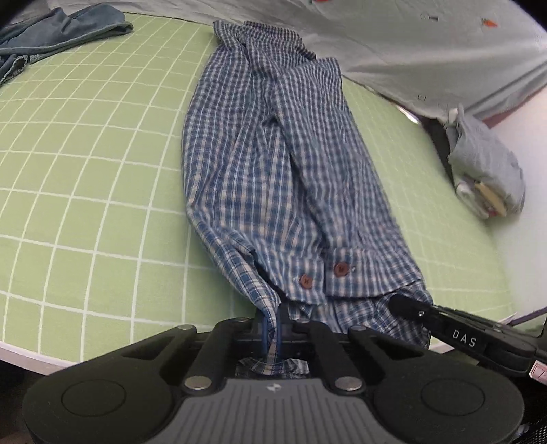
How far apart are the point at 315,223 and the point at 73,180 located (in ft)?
0.77

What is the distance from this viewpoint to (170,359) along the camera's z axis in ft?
0.23

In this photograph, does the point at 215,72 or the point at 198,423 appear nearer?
the point at 198,423

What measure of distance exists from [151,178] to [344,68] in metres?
0.64

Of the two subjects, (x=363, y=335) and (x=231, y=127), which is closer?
(x=363, y=335)

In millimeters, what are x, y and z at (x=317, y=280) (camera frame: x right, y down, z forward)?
(39, 26, 217)

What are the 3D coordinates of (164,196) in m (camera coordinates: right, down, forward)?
(-0.095, -0.047, 0.208)

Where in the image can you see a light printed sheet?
(427, 44)

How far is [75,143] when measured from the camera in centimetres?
18.4

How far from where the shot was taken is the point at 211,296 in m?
0.19

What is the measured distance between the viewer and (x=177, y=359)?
0.248 feet

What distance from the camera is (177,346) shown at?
8.0cm

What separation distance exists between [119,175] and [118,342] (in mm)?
144

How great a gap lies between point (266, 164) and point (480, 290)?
21.60 inches

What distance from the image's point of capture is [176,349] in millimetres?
78

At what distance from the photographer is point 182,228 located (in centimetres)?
20.4

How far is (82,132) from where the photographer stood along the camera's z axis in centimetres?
19.1

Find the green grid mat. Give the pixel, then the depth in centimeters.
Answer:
(85,178), 17.9 centimeters

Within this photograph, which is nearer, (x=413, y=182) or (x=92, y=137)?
(x=92, y=137)
